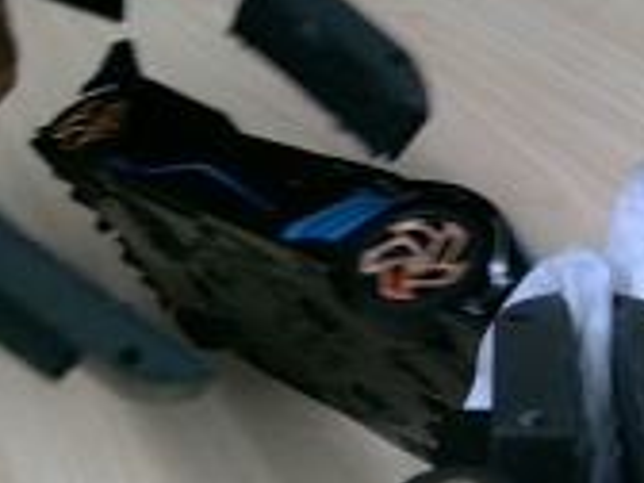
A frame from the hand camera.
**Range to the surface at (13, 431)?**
Approx. 22.6 cm.

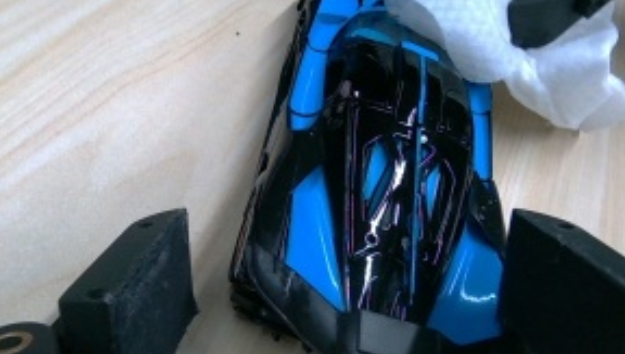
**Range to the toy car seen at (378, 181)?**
Approx. 10.9 cm.

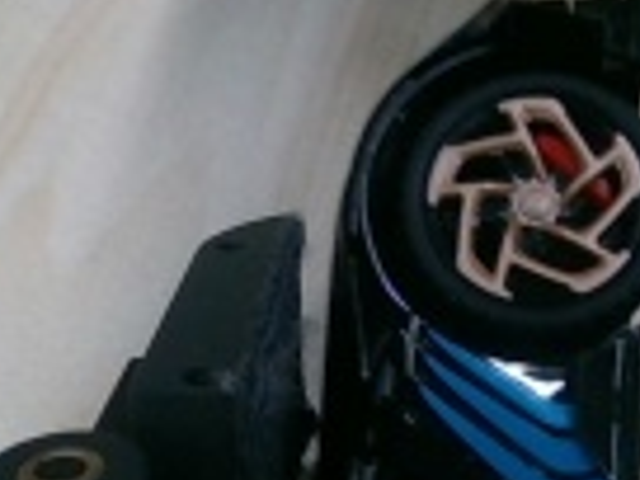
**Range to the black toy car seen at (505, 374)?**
Approx. 7.9 cm.

